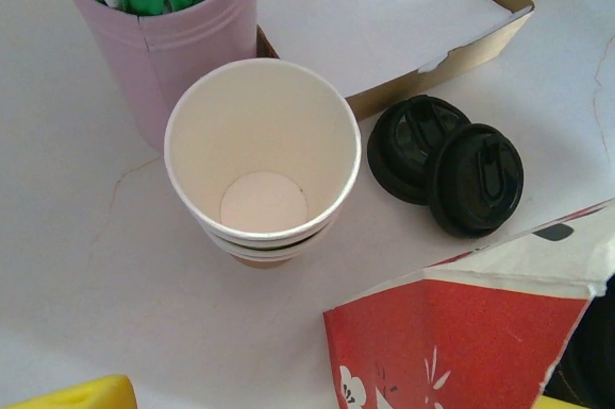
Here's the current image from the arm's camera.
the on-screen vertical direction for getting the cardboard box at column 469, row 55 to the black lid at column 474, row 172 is down
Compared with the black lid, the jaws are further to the left in the image.
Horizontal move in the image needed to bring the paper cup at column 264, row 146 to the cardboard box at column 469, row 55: right.
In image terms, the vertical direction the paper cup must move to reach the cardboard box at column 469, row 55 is up.
